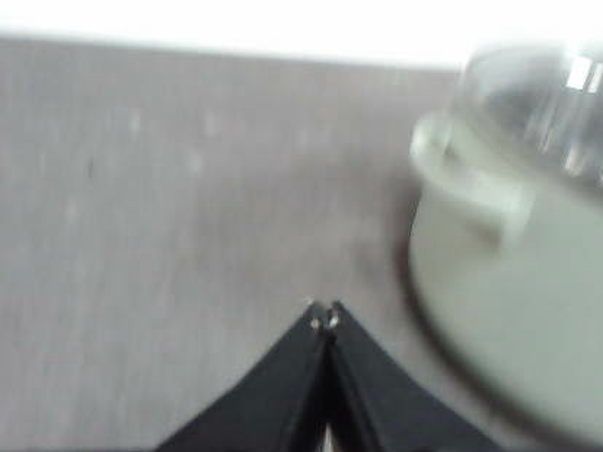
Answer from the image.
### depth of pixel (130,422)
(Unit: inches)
Approximately 12.4 in

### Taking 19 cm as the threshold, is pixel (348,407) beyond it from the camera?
No

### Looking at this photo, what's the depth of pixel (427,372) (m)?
Approximately 0.367 m

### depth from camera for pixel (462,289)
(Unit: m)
Approximately 0.328 m

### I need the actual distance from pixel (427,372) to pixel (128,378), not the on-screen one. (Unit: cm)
Approximately 15.8 cm

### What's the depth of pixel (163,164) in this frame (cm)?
Approximately 52.0 cm

